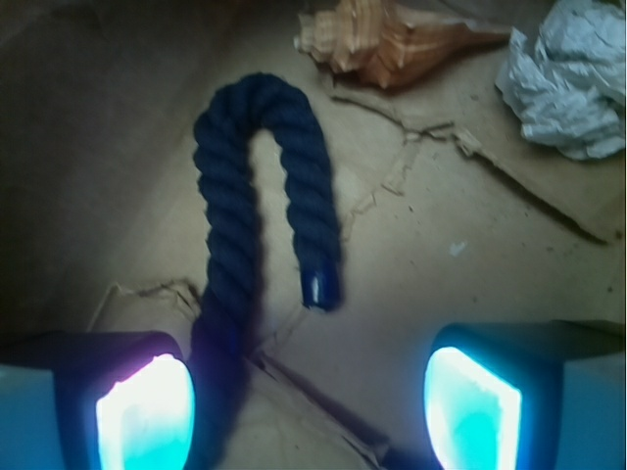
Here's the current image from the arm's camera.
Prompt: camera to the surface at (265, 111) distance pls
In centimeters, please.
Response: About 11.8 centimetres

Prompt: what is distance between the surface at (279, 216) and the surface at (466, 17)
In centimeters, please.
Response: About 11.6 centimetres

Prompt: Where along the depth axis is the surface at (279, 216), counting from the camera (centimeters)?
Response: About 12.6 centimetres

Prompt: The surface at (141, 205) is how far from the camera (centimeters)?
Response: About 12.5 centimetres

Prompt: Which one's nearer, the surface at (63, 16) or the surface at (231, 62)?
Response: The surface at (63, 16)

Prompt: Can you see whether the surface at (62, 19) or the surface at (466, 17) is farther from the camera?
Response: The surface at (466, 17)

Prompt: The surface at (62, 19) from the surface at (141, 205), distance (centimeters)?
Response: About 6.6 centimetres

